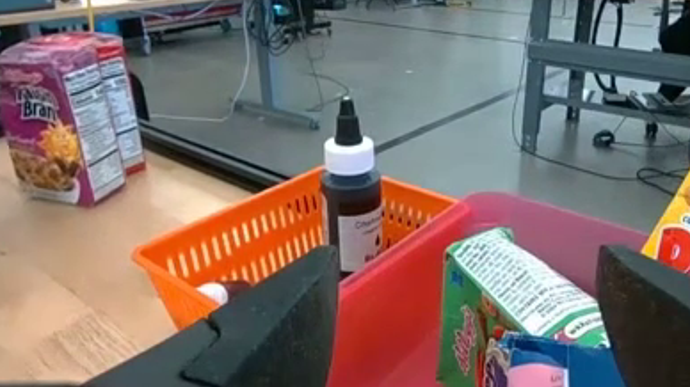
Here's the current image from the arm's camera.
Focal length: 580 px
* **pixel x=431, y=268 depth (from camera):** 12 inches
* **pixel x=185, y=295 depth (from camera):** 11 inches
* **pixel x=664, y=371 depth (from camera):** 3 inches
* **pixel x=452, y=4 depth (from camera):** 250 inches
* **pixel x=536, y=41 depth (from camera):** 101 inches
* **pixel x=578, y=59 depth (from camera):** 98 inches
